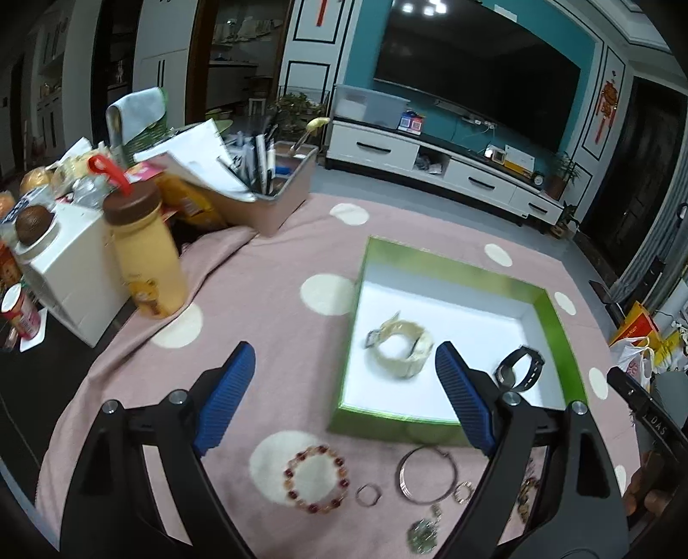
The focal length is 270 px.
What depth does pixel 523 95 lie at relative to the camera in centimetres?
134.7

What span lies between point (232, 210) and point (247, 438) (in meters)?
0.302

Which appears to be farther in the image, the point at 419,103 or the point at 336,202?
the point at 419,103

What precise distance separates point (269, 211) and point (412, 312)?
238 millimetres

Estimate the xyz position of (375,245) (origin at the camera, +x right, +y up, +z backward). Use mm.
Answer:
(37, 32, -310)

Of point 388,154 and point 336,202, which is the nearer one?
point 336,202

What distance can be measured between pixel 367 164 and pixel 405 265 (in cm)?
158.4

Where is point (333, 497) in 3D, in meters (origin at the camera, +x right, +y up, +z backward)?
(-0.008, -0.181, -0.155)

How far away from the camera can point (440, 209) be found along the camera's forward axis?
1.675 meters

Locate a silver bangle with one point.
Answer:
(426, 475)

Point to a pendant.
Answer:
[424, 535]

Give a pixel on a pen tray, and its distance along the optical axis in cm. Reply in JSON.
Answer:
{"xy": [279, 197], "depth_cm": 35.5}

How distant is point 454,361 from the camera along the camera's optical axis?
9.3 centimetres

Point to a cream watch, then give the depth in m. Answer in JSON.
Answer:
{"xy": [400, 351], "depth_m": 0.279}

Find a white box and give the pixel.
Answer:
(65, 267)

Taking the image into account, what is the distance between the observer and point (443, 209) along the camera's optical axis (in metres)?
1.693

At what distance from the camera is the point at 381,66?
144.9 cm

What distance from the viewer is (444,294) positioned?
339 millimetres

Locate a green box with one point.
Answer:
(559,318)

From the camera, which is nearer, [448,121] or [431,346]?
[431,346]

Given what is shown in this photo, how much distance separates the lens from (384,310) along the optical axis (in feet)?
1.048

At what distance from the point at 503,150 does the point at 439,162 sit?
2.090ft

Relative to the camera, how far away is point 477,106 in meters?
1.520
